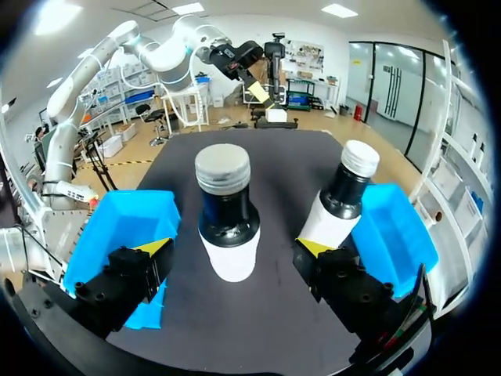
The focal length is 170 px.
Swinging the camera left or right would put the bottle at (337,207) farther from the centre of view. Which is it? left
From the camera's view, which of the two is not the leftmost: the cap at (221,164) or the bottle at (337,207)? the bottle
